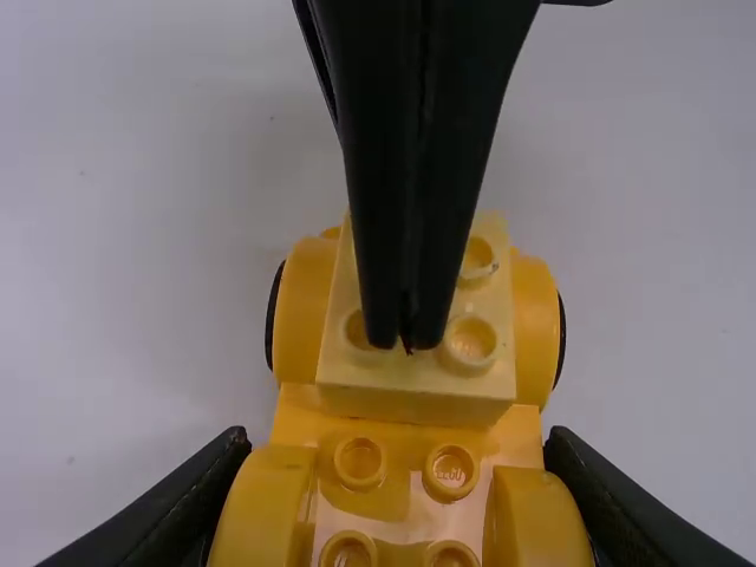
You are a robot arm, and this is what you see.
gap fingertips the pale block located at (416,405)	0.024 m
